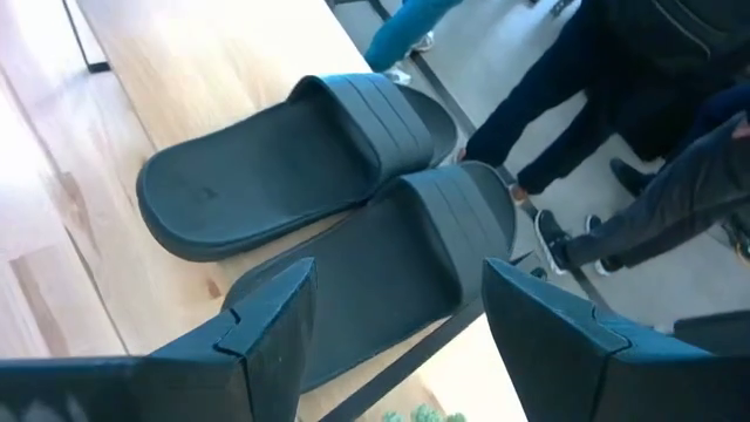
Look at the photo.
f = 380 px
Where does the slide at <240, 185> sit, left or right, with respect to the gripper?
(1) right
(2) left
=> (2) left
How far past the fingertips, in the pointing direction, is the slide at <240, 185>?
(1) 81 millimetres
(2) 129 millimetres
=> (2) 129 millimetres
